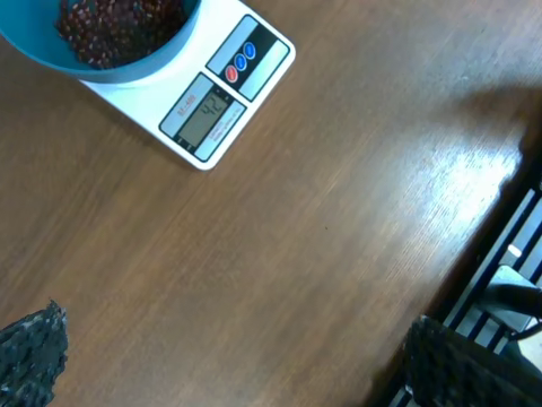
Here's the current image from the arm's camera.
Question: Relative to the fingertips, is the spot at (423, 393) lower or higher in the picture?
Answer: Lower

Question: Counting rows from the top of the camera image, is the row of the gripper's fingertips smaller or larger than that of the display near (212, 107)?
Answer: Larger

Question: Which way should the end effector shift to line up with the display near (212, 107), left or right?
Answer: Left

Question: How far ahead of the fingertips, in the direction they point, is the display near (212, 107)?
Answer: About 0.279 metres

